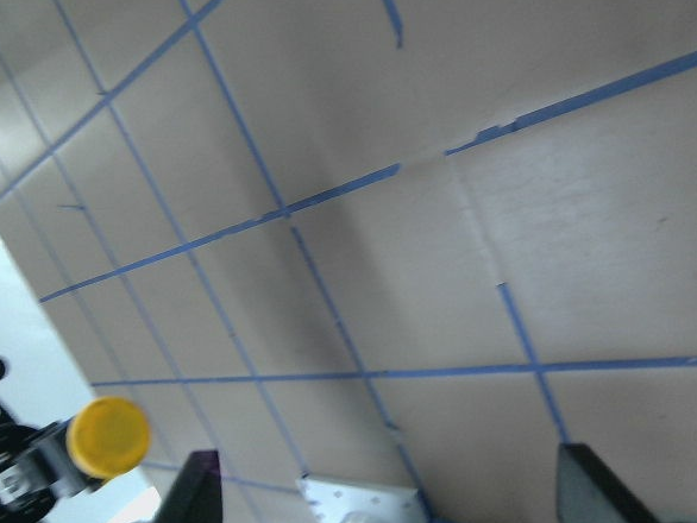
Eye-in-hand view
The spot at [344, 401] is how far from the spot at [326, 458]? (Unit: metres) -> 0.154 m.
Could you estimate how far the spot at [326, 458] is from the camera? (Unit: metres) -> 0.873 m.
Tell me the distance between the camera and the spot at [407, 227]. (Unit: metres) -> 0.577 m.
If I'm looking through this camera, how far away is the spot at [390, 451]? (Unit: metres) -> 0.764 m.
